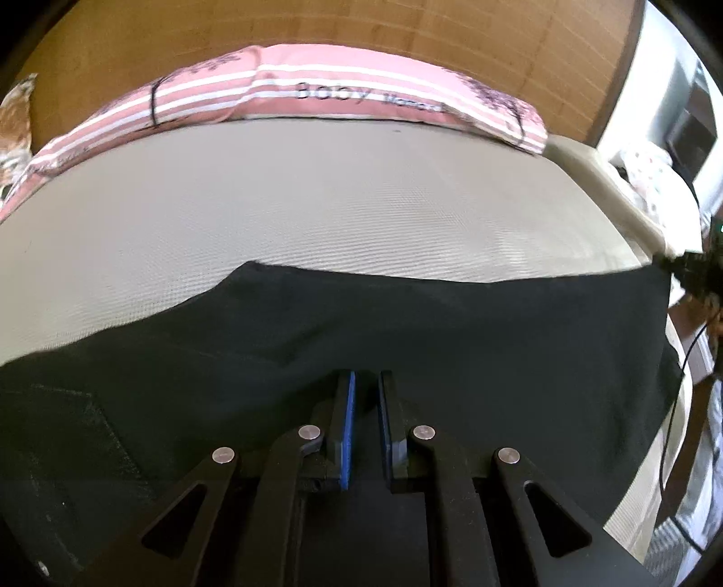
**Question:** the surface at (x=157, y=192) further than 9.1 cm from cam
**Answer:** Yes

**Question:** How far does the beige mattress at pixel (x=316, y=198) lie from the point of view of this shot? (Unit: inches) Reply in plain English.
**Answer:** The beige mattress at pixel (x=316, y=198) sits 8.2 in from the camera.

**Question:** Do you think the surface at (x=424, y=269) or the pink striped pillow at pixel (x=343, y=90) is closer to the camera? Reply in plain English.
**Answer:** In the comparison between the surface at (x=424, y=269) and the pink striped pillow at pixel (x=343, y=90), the closer to the camera is the surface at (x=424, y=269).

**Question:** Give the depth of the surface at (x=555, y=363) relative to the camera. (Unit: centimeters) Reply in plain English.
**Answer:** The z-distance from the camera to the surface at (x=555, y=363) is 16.1 cm.

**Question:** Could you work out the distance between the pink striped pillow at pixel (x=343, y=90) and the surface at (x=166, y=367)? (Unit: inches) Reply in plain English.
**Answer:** The real-world distance between the pink striped pillow at pixel (x=343, y=90) and the surface at (x=166, y=367) is approximately 13.7 in.

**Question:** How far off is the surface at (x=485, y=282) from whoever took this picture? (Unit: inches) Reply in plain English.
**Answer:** The surface at (x=485, y=282) has a depth from the camera of 7.8 in.

